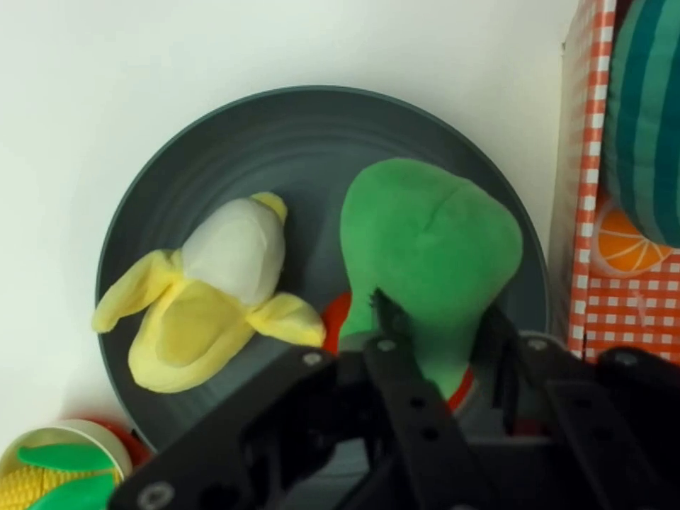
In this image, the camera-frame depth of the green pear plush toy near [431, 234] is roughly 5.8 in.
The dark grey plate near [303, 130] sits 11.6 in from the camera.
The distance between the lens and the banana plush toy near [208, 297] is 10.0 in.
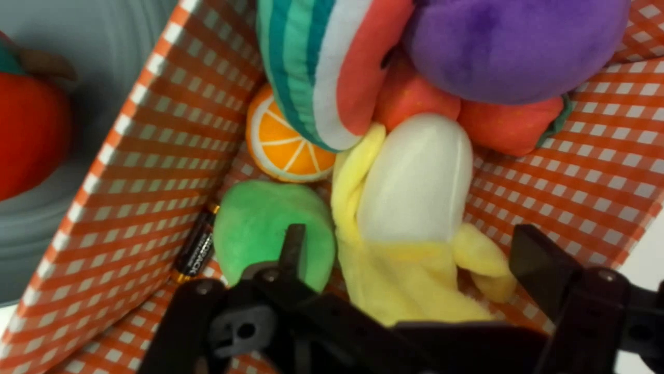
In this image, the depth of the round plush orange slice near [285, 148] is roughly 7.1 in.
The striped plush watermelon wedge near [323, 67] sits 4.6 in from the camera.
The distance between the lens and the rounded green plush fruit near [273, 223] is 6.7 in.
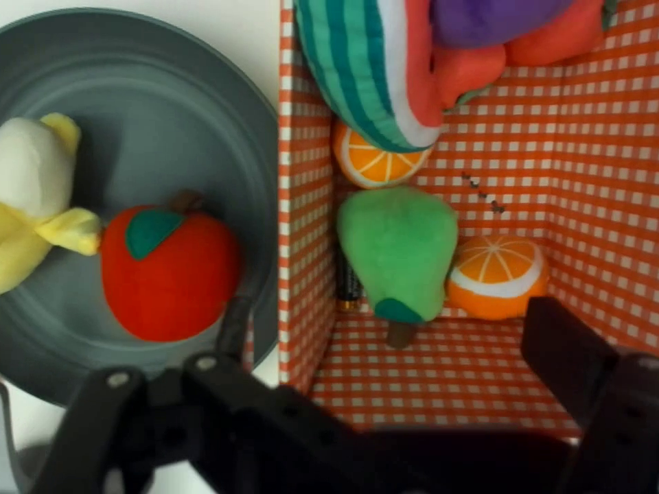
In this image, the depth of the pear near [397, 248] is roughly 10.6 in.
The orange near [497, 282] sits 11.2 in from the camera.
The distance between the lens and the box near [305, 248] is 10.1 in.
